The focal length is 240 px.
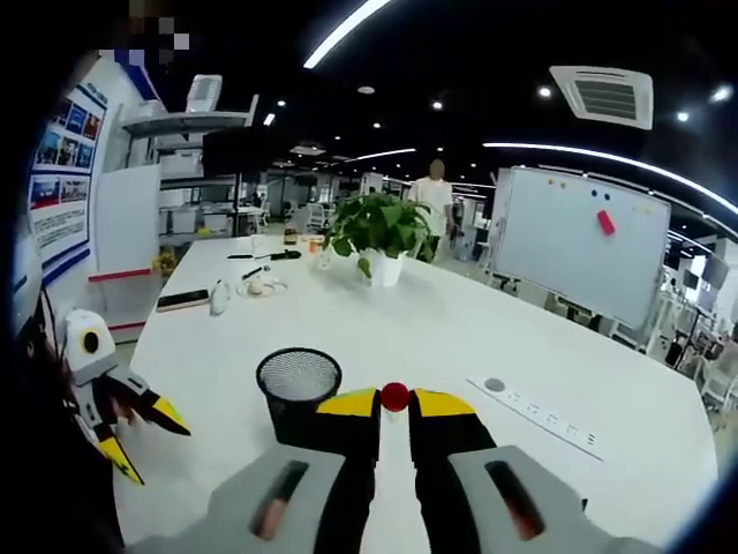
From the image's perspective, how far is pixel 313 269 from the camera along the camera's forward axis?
0.93 m

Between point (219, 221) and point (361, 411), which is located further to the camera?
point (219, 221)

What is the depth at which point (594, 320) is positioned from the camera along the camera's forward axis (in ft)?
6.45

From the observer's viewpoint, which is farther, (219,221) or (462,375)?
(219,221)

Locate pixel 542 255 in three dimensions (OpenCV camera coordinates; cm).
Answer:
(77.9, -13.8, 103.6)

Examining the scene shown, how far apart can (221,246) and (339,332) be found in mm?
1089

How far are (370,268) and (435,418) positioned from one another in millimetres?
708

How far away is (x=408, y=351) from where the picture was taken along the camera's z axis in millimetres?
471

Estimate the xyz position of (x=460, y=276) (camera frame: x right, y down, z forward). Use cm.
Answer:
(35.8, -3.3, 114.6)

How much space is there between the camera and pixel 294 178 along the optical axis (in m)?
4.94

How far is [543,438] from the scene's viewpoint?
9.88 inches

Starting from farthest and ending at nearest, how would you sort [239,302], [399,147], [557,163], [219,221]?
[399,147], [557,163], [219,221], [239,302]

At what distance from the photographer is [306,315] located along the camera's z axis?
0.56m

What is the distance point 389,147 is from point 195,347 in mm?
5523

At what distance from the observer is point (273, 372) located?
23.7 cm

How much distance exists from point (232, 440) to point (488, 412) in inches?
14.16

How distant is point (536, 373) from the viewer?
0.42 m
